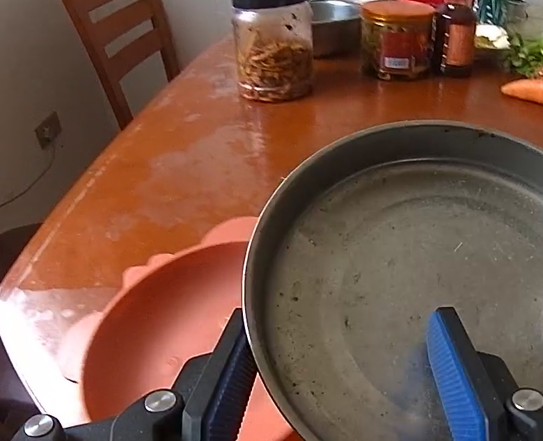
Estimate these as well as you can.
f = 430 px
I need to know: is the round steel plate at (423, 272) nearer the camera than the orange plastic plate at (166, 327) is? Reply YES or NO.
YES
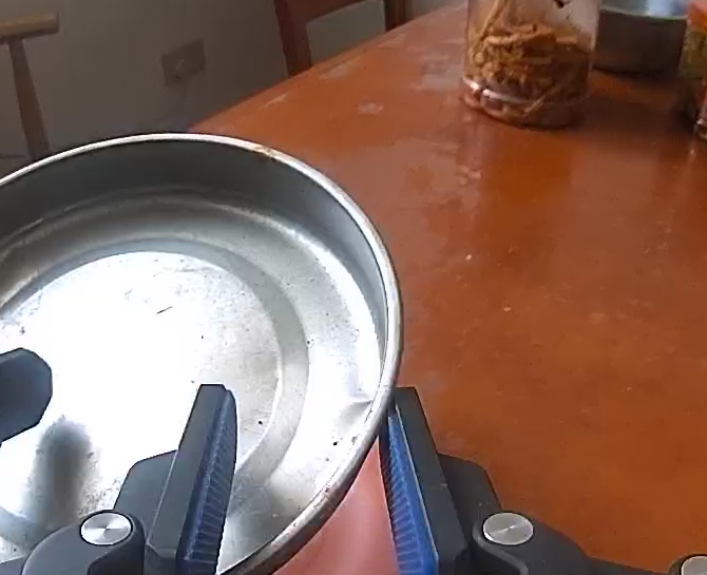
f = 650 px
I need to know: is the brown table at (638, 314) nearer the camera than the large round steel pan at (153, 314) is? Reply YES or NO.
NO
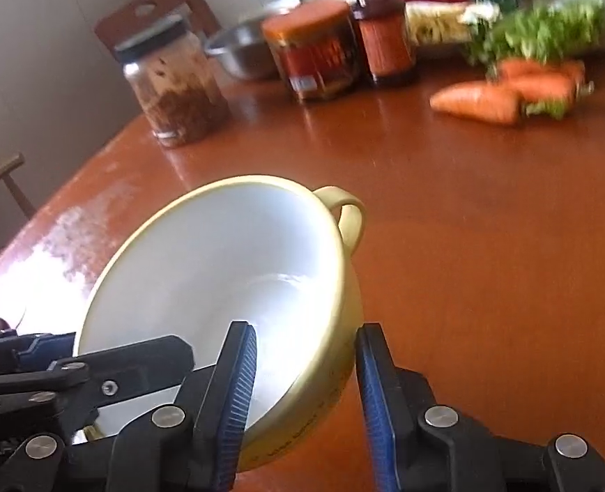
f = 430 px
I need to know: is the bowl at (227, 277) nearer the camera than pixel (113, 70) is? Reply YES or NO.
YES
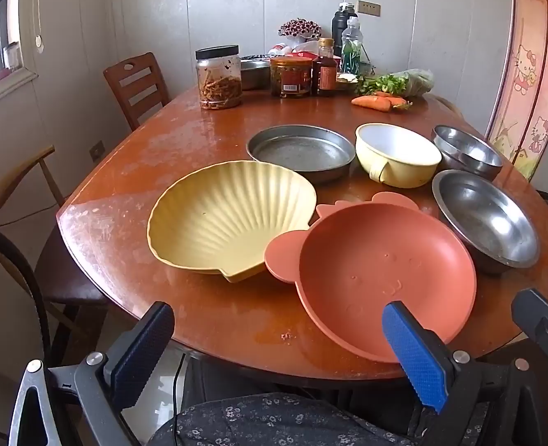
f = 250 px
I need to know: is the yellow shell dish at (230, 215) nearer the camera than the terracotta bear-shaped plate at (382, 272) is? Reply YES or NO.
NO
